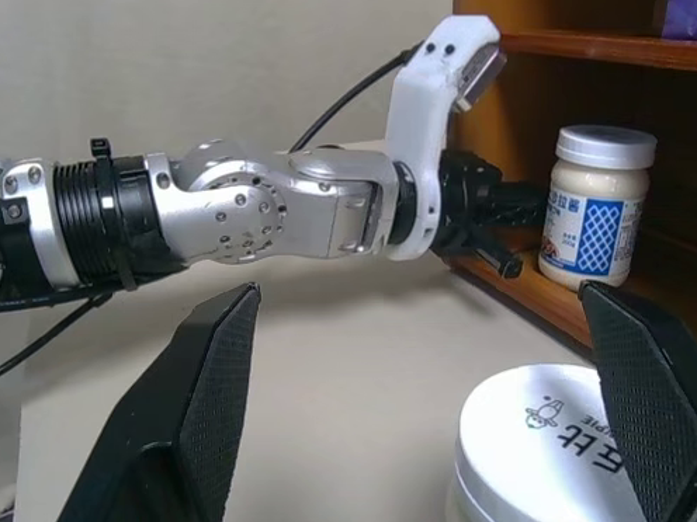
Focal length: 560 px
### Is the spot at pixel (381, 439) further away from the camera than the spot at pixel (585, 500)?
yes

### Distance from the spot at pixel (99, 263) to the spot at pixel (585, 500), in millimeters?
The distance of the spot at pixel (585, 500) from the spot at pixel (99, 263) is about 212 mm.

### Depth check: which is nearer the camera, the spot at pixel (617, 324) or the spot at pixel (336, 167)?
Out of the spot at pixel (617, 324) and the spot at pixel (336, 167), closest to the camera is the spot at pixel (617, 324).

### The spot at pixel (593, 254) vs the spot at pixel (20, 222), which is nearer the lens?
Out of the spot at pixel (593, 254) and the spot at pixel (20, 222), closest to the camera is the spot at pixel (20, 222).

